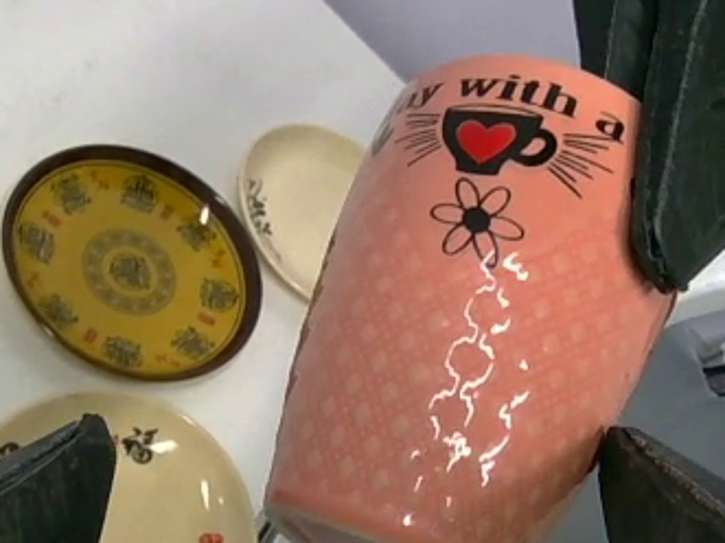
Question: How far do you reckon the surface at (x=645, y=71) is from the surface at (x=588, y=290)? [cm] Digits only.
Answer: 4.4

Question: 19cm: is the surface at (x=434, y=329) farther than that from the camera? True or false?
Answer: false

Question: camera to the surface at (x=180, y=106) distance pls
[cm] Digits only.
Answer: 58.5

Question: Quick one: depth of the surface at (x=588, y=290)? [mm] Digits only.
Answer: 135

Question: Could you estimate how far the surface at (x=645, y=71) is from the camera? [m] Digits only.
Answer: 0.153

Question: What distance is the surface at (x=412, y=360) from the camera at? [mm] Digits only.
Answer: 130

